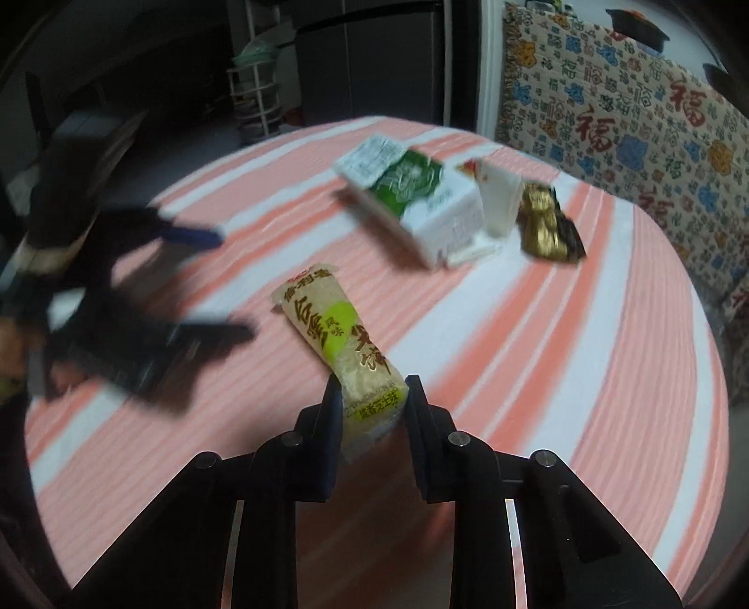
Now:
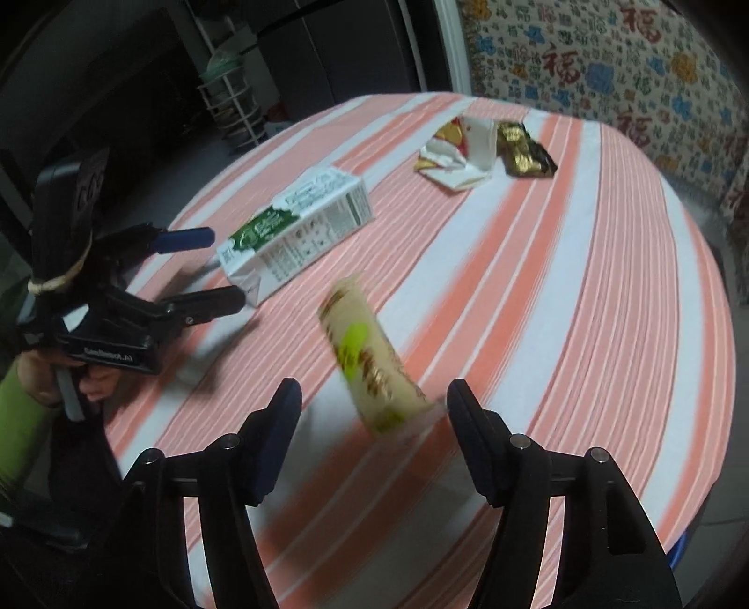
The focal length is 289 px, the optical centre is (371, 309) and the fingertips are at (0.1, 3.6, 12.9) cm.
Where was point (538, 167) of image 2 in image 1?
[563, 252]
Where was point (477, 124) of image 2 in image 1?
[499, 177]
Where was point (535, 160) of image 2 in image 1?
[561, 241]
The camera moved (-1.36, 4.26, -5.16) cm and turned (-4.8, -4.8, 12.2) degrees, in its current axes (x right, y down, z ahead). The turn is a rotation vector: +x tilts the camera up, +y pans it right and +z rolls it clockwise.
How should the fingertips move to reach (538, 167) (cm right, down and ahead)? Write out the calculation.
In image 1: (563, 252)
Lens distortion: too large to triangulate
Estimated depth ≈ 20.2 cm
Right of the camera ≈ 14.8 cm
Down from the camera ≈ -12.5 cm
From the fingertips = (right, down, depth) - fingertips = (14.8, -12.5, 20.2) - (0.1, 3.6, 12.9) = (14.7, -16.1, 7.3) cm
Is that point where the fingertips would close? no
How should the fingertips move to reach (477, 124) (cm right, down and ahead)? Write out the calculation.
In image 1: (499, 177)
Lens distortion: too large to triangulate
Estimated depth ≈ 19.7 cm
Right of the camera ≈ 9.0 cm
Down from the camera ≈ -15.7 cm
From the fingertips = (right, down, depth) - fingertips = (9.0, -15.7, 19.7) - (0.1, 3.6, 12.9) = (8.9, -19.3, 6.8) cm
Is that point where the fingertips would close? no
